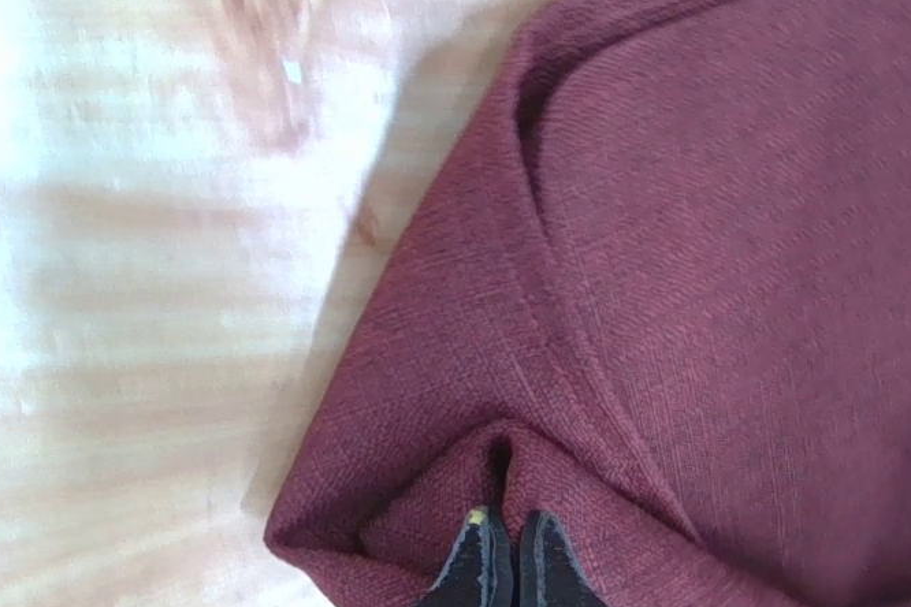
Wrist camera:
Measured along the approach axis, the fingertips are short of the maroon fabric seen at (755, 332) by 61 mm.
The horizontal offset in the image from the tool tip to the maroon fabric is 52 mm right.
